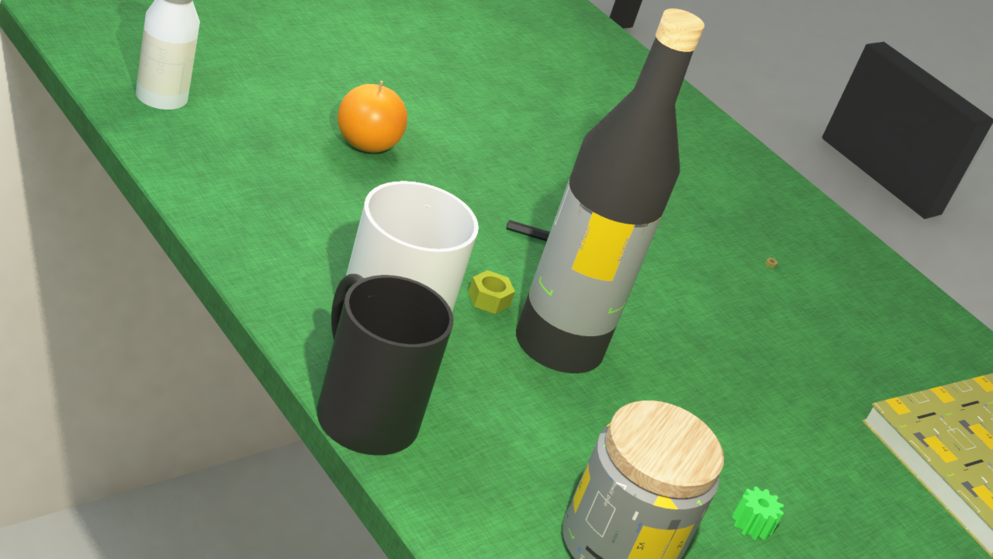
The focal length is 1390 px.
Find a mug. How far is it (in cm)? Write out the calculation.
Pixel: (378, 370)
Opposite edges: (369, 454), (399, 276)
Size in pixels = sqrt((399 - 369)**2 + (454 - 276)**2) = 181 px
Physical size ~ 12.7 cm
Depth = focal length * physical size / size in pixels = 1390 * 12.7 / 181 = 97.5 cm
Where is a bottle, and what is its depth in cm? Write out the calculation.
Pixel: (610, 212)
Opposite edges: (572, 171), (664, 209)
Size in pixels = sqrt((664 - 572)**2 + (209 - 171)**2) = 100 px
Physical size ~ 7.4 cm
Depth = focal length * physical size / size in pixels = 1390 * 7.4 / 100 = 102.9 cm
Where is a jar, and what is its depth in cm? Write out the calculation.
Pixel: (644, 485)
Opposite edges: (586, 465), (703, 515)
Size in pixels = sqrt((703 - 586)**2 + (515 - 465)**2) = 127 px
Physical size ~ 8.3 cm
Depth = focal length * physical size / size in pixels = 1390 * 8.3 / 127 = 90.8 cm
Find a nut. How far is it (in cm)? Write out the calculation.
Pixel: (491, 292)
Opposite edges: (471, 285), (512, 299)
Size in pixels = sqrt((512 - 471)**2 + (299 - 285)**2) = 43 px
Physical size ~ 3.6 cm
Depth = focal length * physical size / size in pixels = 1390 * 3.6 / 43 = 116.4 cm
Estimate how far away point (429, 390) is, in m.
0.971
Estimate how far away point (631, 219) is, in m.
1.023
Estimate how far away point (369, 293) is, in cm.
97.8
